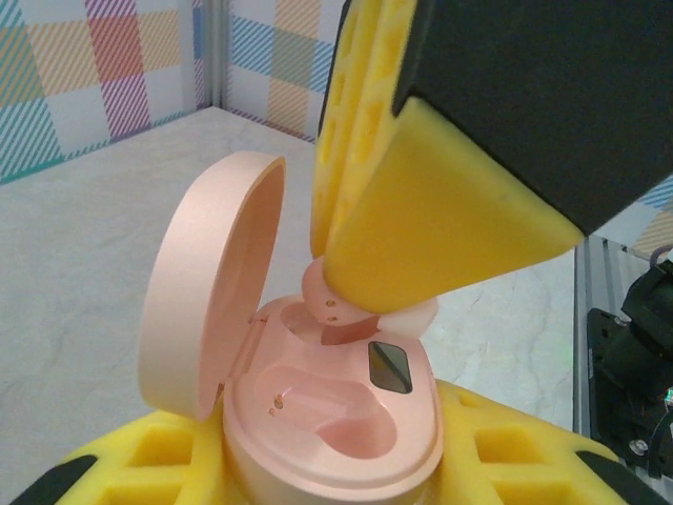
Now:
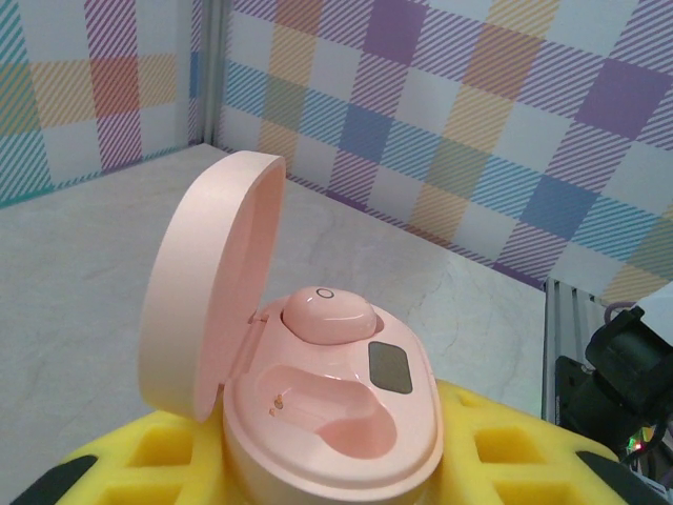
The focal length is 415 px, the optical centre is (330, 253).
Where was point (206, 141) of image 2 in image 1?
[215, 104]
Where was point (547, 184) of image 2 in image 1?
hidden
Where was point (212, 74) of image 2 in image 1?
[217, 31]
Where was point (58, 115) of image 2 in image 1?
[61, 81]
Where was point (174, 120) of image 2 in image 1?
[180, 83]
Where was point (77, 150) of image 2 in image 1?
[84, 118]
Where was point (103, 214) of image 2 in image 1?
[115, 182]
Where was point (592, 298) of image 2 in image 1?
[624, 248]
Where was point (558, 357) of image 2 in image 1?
[590, 309]
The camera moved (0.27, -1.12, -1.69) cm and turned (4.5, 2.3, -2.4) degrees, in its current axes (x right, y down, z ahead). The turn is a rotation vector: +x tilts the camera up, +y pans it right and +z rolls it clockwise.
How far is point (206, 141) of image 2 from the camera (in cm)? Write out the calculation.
Match in image 1: (215, 104)
Lens distortion: small
With the camera's turn undone = (215, 104) rotated by (-4.5, -2.3, 2.4) degrees = (206, 133)
Disparity in y = 133 - 141 = -8 px, too small to triangulate
Depth by eye ≈ 88.8 cm
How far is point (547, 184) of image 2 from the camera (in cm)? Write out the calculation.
Match in image 1: hidden, so can't triangulate
Depth by eye ≈ 66.2 cm
